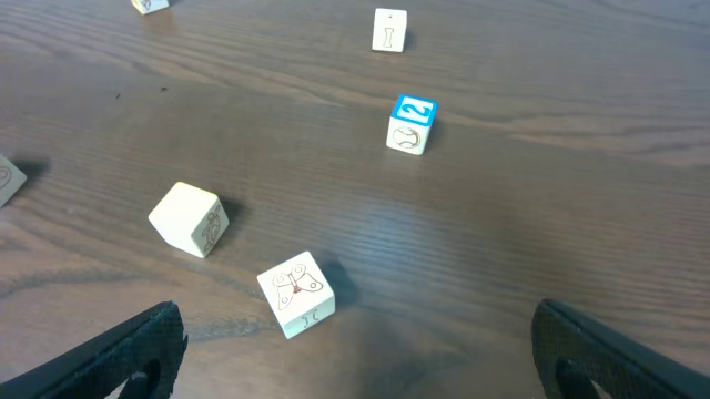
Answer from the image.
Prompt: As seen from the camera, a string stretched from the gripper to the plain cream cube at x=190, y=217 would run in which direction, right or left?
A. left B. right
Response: A

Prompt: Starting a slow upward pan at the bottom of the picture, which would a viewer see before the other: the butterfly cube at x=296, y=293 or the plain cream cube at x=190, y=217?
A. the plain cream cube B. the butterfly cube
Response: B

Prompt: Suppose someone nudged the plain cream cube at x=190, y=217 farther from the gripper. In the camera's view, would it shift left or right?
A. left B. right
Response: A

